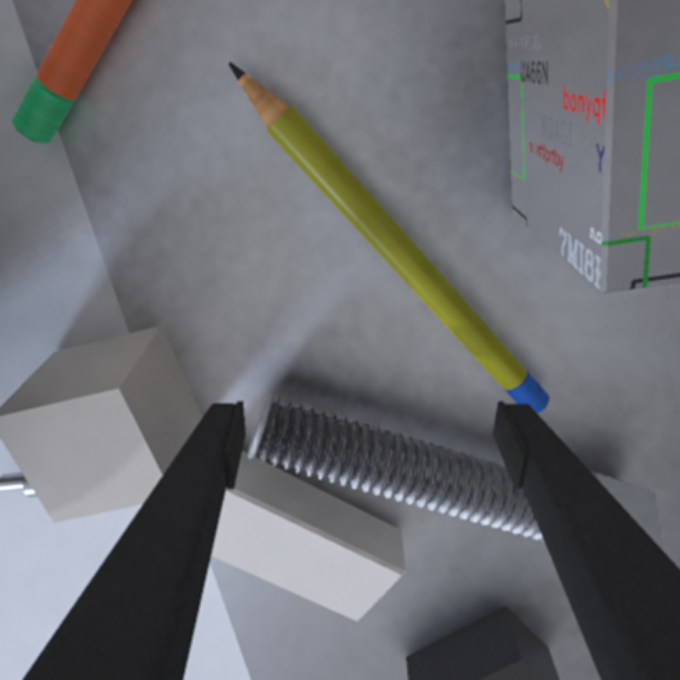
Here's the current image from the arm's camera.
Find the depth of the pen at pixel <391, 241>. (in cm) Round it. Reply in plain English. The depth of the pen at pixel <391, 241> is 15 cm.
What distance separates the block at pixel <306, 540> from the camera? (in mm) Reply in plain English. The camera is separated from the block at pixel <306, 540> by 180 mm.
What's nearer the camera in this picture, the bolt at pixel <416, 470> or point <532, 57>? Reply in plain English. Of the bolt at pixel <416, 470> and point <532, 57>, the one in front from the camera's view is point <532, 57>.
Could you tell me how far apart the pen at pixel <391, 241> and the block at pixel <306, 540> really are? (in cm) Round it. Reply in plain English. A string stretched from the pen at pixel <391, 241> to the block at pixel <306, 540> would measure 10 cm.
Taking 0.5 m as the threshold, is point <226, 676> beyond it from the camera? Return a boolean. false
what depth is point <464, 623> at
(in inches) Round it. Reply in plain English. The camera sees point <464, 623> at a depth of 9 in.
